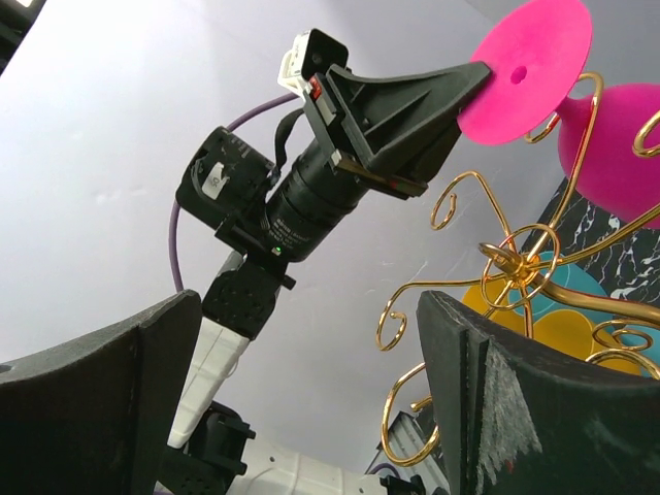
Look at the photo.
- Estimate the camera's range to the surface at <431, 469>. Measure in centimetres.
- about 68.0 cm
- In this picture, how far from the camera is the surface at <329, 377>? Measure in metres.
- about 0.805 m
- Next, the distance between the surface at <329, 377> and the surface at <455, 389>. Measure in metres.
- about 0.730 m
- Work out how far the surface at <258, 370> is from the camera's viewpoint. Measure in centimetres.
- about 78.5 cm
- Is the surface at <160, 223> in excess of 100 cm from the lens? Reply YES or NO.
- NO
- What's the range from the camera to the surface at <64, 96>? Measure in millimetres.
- about 681 mm
